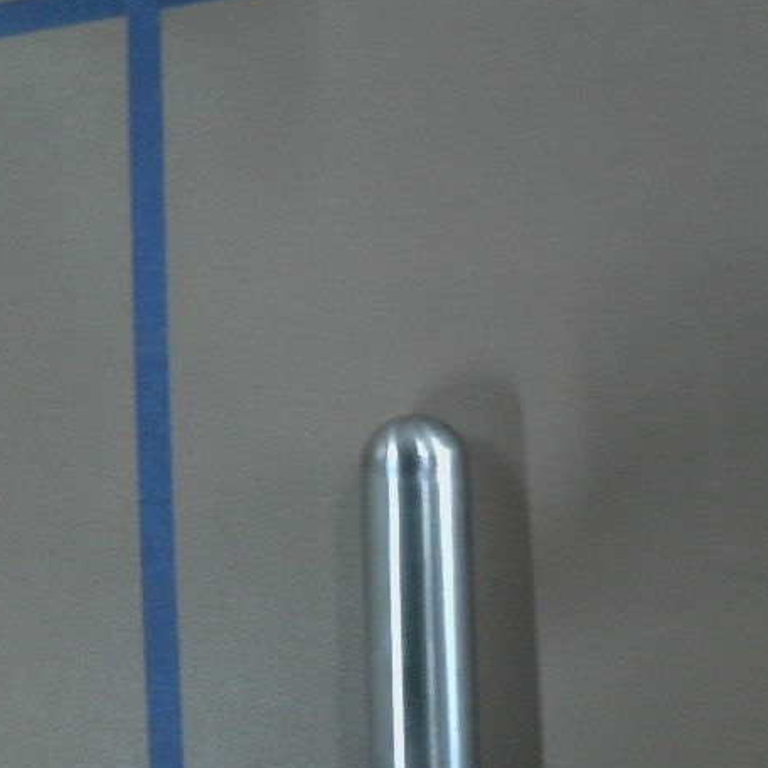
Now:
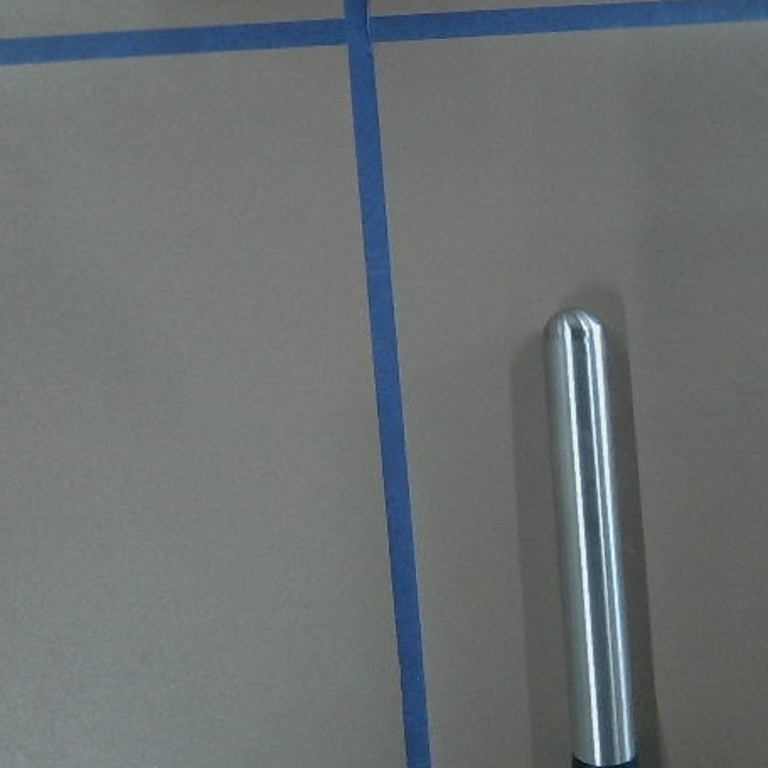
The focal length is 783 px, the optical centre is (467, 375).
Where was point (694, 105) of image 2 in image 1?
[655, 68]
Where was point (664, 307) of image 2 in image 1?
[595, 414]
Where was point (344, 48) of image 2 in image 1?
[123, 20]
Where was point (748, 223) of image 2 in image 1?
[753, 269]
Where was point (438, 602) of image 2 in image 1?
out of view
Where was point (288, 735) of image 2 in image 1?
out of view
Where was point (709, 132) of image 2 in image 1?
[682, 112]
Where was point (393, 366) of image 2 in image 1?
[165, 489]
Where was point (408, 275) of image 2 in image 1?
[192, 351]
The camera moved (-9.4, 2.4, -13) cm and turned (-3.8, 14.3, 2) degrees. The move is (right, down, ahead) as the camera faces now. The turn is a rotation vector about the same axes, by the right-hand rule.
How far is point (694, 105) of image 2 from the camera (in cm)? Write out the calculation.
In image 1: (655, 68)
Lens distortion: small
Corrected for the turn = (655, 68) rotated by (3.8, -14.3, -2) degrees = (447, 12)
Disparity in x = 447 - 694 = -247 px
Pixels from centre = 447 - 467 = -20 px
Depth = (focal length * move right - pixels from centre * move ahead) / disparity = (783 * (-9.4) - (-20) * (-13)) / (-247) = (-7360.2 - 260) / (-247) = -7620.2 / (-247) = 30.9 cm
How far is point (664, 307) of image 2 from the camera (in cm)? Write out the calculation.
In image 1: (595, 414)
Lens distortion: small
Corrected for the turn = (595, 414) rotated by (3.8, -14.3, -2) degrees = (399, 361)
Disparity in x = 399 - 664 = -265 px
Pixels from centre = 399 - 467 = -68 px
Depth = (focal length * move right - pixels from centre * move ahead) / disparity = (783 * (-9.4) - (-68) * (-13)) / (-265) = (-7360.2 - 884) / (-265) = -8244.2 / (-265) = 31.1 cm
